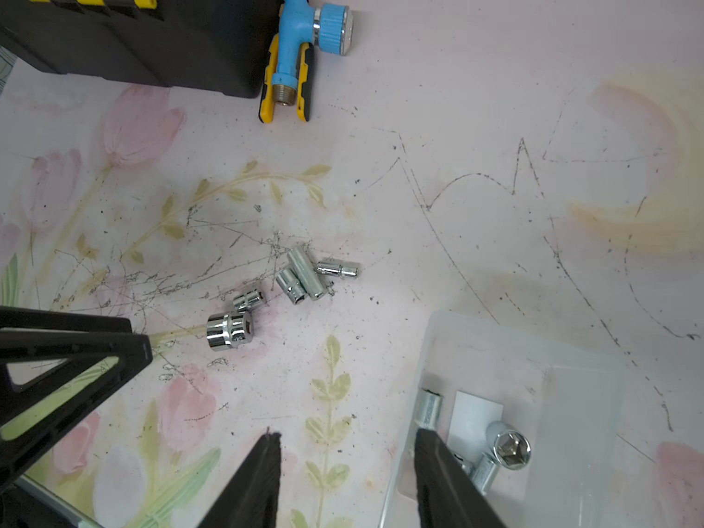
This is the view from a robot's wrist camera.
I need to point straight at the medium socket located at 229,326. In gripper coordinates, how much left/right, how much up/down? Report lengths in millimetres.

left by 102, then down by 75

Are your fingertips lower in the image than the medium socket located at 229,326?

yes

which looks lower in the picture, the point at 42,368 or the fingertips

the fingertips

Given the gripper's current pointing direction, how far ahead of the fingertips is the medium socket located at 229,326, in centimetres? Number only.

16.1

